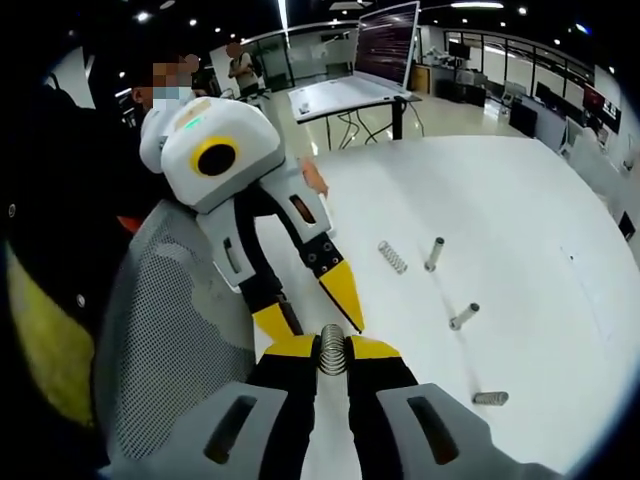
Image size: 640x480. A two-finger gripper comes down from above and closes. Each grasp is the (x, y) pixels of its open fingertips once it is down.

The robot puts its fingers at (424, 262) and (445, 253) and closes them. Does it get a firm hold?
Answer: Yes

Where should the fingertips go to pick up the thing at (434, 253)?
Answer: [[422, 250], [445, 260]]

